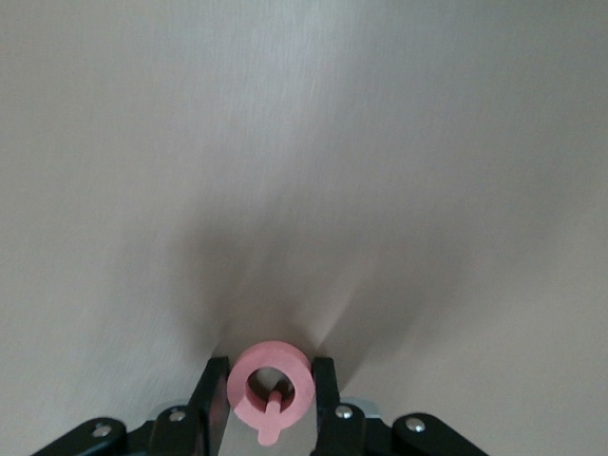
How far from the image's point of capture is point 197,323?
15.4 cm

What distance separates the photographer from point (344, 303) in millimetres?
155

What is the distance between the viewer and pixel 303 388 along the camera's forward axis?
0.14 metres

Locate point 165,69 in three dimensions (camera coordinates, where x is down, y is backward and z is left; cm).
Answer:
(-5.6, -14.2, 4.9)

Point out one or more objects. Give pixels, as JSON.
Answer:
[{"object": "red ring-shaped letter", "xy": [269, 371]}]

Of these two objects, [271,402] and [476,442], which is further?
[476,442]

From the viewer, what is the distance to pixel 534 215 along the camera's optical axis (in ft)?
0.50

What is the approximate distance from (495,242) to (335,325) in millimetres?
68

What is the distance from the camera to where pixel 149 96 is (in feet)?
0.47

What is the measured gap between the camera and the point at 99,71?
141mm

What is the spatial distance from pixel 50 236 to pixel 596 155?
8.02 inches

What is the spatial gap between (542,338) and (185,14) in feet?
0.59

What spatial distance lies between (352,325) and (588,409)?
102 mm

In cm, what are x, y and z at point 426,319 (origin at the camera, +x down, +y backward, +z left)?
(3.5, -15.7, -4.7)

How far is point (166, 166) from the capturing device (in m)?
0.15

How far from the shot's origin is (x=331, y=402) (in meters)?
0.12
